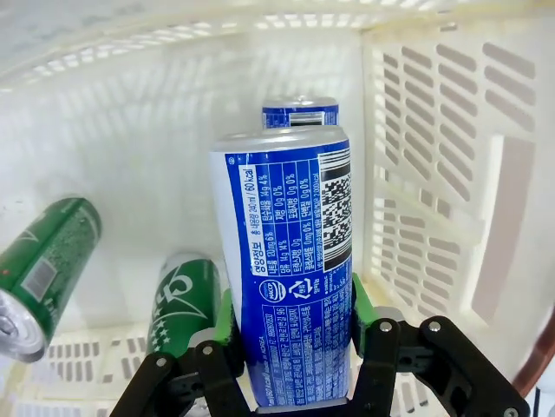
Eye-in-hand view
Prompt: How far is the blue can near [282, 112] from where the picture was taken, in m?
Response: 0.186 metres

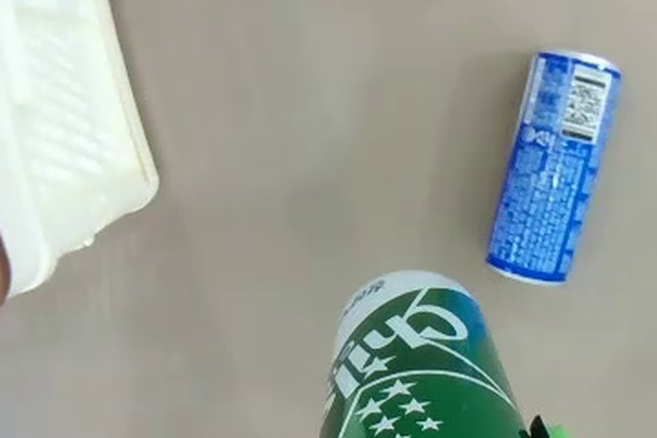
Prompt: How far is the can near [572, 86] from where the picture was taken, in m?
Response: 0.339 metres

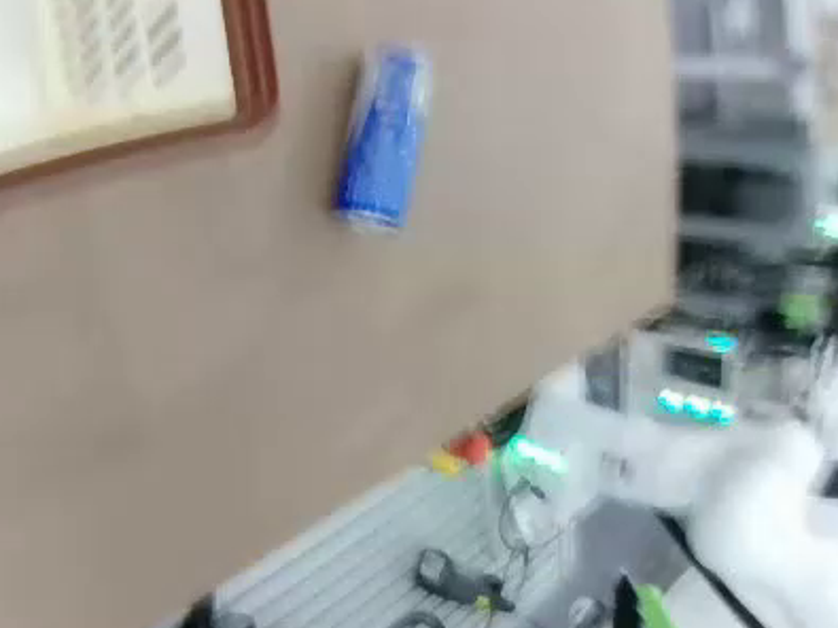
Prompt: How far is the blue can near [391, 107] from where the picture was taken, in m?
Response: 0.525 metres

